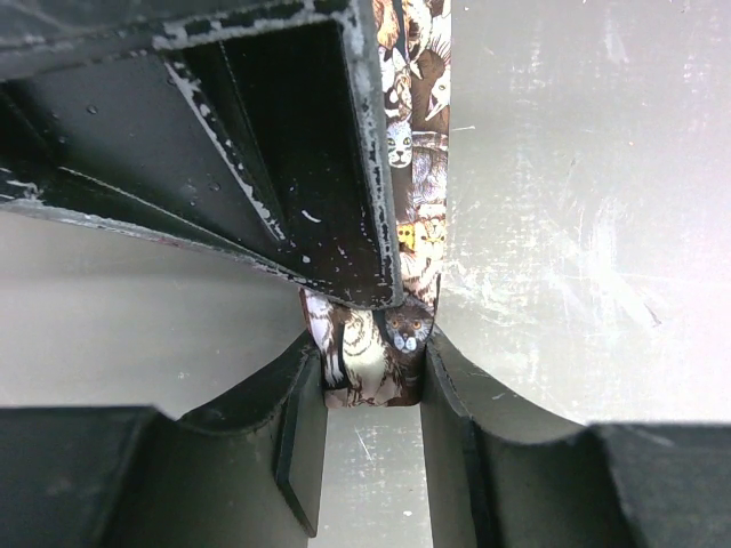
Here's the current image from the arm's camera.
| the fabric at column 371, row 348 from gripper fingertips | 3 centimeters |
